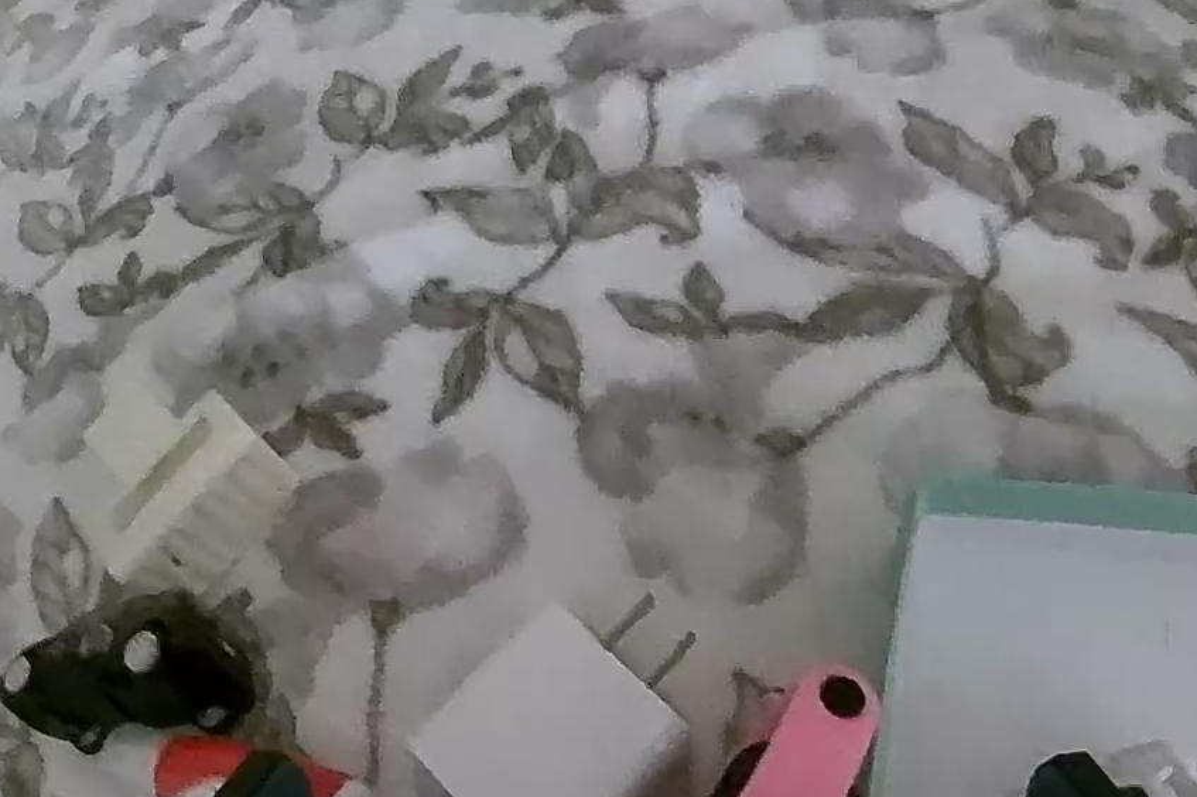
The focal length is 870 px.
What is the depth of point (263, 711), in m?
0.19
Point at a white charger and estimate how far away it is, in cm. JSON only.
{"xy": [544, 745], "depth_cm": 15.8}
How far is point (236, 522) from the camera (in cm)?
20.1
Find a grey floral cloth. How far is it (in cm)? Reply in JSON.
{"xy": [608, 255], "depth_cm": 23.1}
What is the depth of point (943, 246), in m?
0.22
